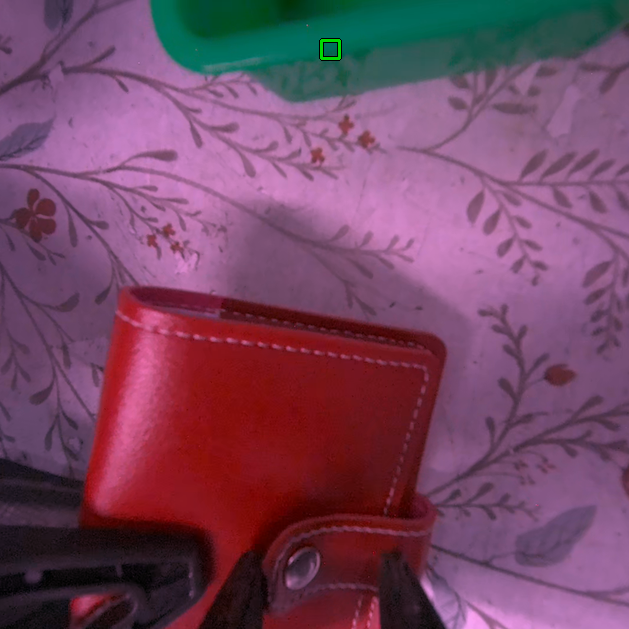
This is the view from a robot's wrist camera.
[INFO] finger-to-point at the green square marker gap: 10.0 cm
